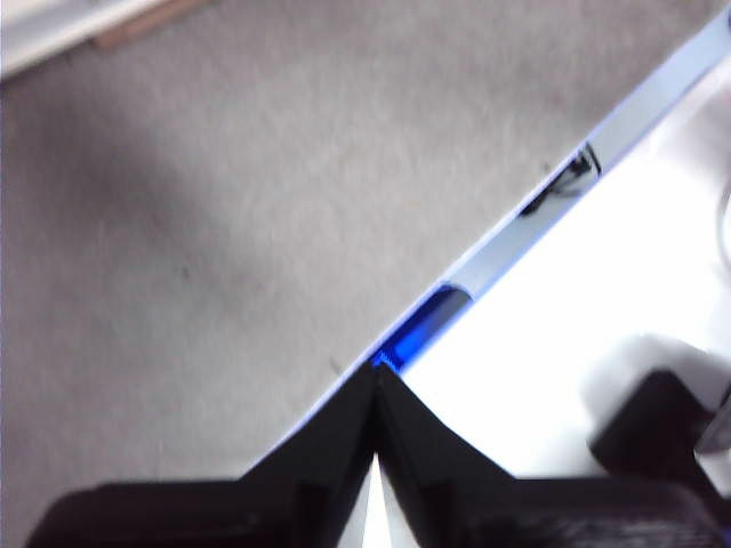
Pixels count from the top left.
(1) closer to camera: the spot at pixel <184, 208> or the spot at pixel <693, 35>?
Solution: The spot at pixel <184, 208>.
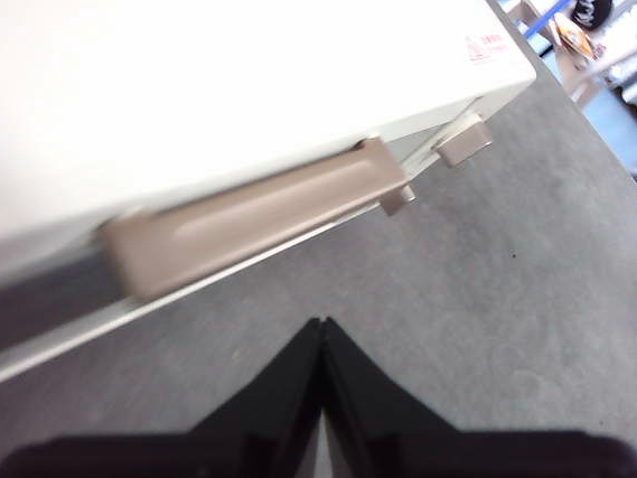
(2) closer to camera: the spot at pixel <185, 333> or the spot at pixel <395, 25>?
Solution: The spot at pixel <395, 25>.
